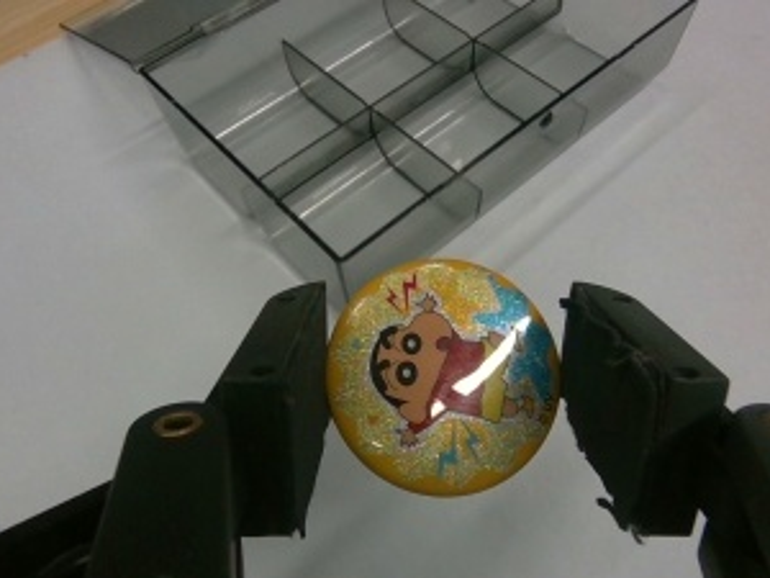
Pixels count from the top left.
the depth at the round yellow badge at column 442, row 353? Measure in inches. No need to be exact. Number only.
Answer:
4
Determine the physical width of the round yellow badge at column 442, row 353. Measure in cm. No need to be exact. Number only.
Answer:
4
